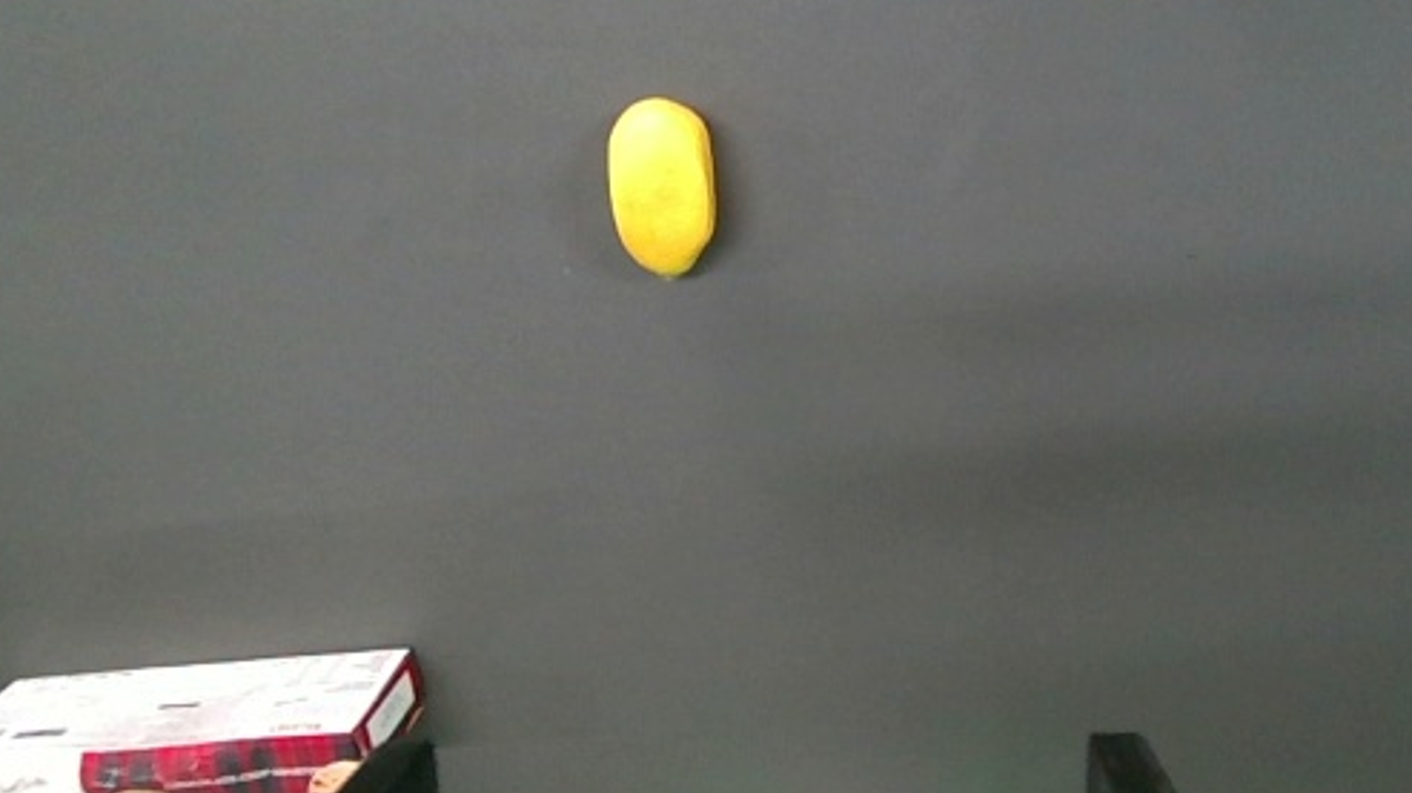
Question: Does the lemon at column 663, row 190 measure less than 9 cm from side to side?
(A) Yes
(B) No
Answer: A

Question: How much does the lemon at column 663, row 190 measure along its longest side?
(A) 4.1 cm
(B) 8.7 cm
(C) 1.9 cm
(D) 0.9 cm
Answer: B

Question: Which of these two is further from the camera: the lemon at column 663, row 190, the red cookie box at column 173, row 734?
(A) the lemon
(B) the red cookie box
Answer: B

